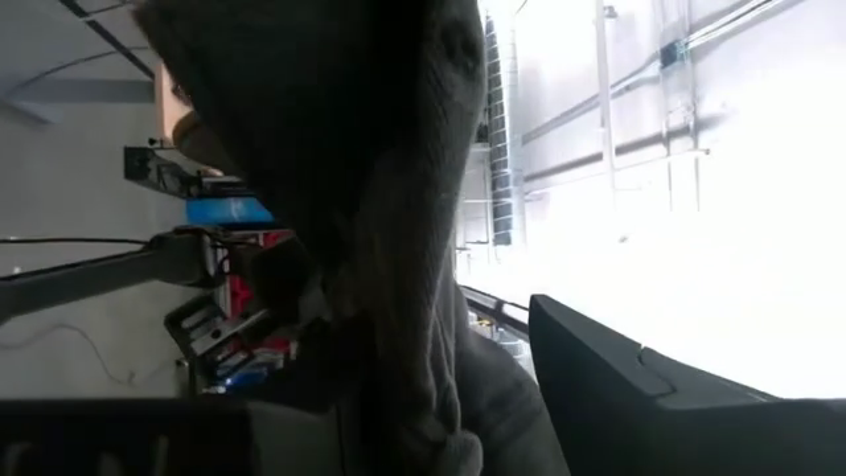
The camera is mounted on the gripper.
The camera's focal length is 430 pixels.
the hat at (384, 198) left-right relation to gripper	left
